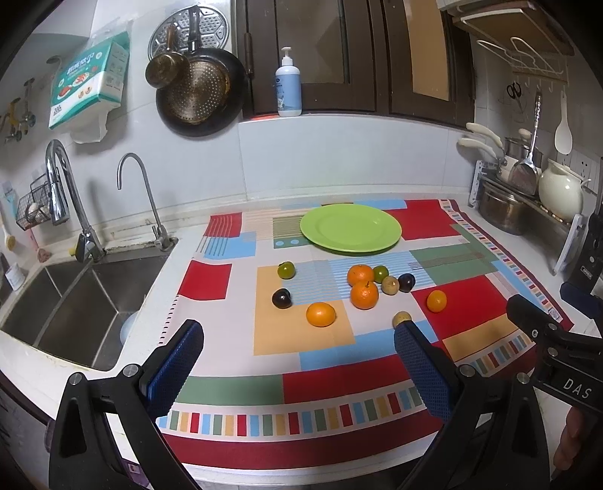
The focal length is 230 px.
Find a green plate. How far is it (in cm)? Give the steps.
Pixel: (358, 228)
Edges: (300, 225), (401, 230)
Size in the image = sqrt((401 - 300)**2 + (230 - 225)**2) = 101 px
Physical size ~ 21.5 cm
Distance from the camera = focal length * physical size / size in the image = 230 * 21.5 / 101 = 49.0 cm
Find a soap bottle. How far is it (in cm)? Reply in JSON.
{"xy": [287, 75], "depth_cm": 40.7}
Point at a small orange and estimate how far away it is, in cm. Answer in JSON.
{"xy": [365, 293], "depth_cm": 29.4}
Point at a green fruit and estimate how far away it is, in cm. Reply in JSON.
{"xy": [285, 269], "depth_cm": 36.3}
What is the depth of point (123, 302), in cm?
55.2
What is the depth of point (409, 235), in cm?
46.8
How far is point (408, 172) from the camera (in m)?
0.565
